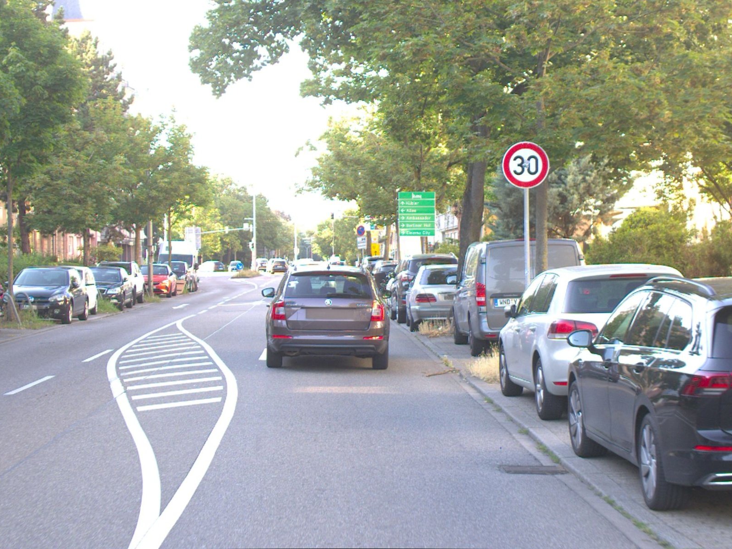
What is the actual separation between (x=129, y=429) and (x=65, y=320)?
2525cm

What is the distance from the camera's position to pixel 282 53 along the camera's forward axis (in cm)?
3100

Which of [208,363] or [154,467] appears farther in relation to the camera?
[208,363]

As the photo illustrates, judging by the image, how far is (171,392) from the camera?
1753 centimetres

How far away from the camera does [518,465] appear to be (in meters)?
12.5

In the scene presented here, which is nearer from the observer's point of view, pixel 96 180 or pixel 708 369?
pixel 708 369

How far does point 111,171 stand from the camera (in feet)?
163

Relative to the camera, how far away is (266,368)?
71.1 ft

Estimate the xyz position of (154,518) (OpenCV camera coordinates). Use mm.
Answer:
(-1258, 1437, 9308)

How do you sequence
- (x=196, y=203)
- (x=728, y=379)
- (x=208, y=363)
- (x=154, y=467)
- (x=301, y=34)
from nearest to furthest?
1. (x=728, y=379)
2. (x=154, y=467)
3. (x=208, y=363)
4. (x=301, y=34)
5. (x=196, y=203)

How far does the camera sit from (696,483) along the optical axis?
945 cm

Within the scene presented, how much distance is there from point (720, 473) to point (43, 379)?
12.9 m

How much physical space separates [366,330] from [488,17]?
15.5 feet

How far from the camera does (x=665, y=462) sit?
993 cm

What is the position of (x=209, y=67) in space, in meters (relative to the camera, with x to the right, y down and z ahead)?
(-3.02, -3.98, 30.22)

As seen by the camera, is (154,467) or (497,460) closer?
(154,467)

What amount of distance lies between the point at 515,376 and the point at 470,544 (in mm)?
9265

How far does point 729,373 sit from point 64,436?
631 cm

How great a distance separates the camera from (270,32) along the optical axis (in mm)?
29170

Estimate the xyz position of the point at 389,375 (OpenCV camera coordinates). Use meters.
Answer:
(0.31, 1.35, 21.10)

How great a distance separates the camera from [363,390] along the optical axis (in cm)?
1880

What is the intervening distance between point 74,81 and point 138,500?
28.1 meters

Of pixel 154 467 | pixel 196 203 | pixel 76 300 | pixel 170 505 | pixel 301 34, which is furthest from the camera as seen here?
pixel 196 203
